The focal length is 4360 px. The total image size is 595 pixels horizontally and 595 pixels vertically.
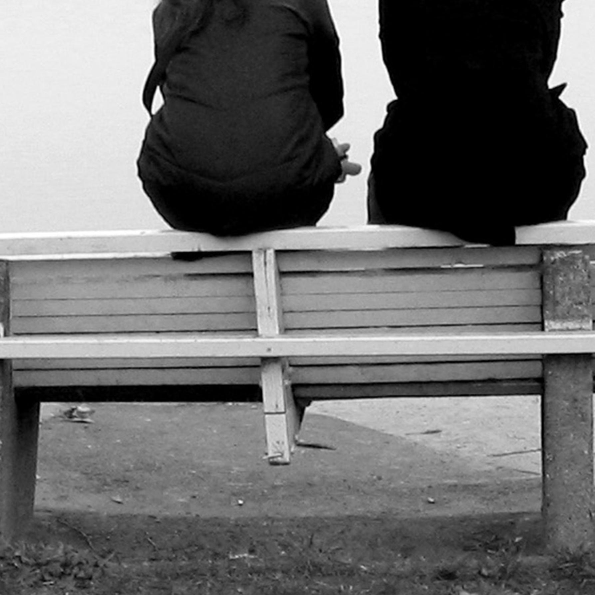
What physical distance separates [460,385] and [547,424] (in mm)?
227

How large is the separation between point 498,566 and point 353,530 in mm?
1047

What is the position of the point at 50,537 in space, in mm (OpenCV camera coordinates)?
(-566, 549, 10005)

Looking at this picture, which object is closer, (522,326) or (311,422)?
(522,326)

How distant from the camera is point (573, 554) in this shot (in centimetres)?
932

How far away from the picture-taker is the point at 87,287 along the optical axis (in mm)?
9492

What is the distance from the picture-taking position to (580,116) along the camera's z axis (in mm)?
34646

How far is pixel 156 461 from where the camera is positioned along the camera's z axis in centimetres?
1210

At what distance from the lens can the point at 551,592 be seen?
29.2 ft

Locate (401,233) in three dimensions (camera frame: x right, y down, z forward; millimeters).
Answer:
(222, -136, 9298)

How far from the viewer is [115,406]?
13.6 m

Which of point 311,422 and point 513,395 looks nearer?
point 513,395

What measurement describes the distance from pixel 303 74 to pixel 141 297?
0.65 meters

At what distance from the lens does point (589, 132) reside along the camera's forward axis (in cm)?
3309

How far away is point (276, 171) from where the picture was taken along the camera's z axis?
9379 millimetres

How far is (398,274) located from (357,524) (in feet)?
3.72

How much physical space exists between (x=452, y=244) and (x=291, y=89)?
1.96 ft

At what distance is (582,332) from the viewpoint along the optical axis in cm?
920

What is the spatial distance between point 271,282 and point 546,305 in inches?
23.2

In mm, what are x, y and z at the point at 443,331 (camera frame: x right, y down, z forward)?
(314, 72, 9366)
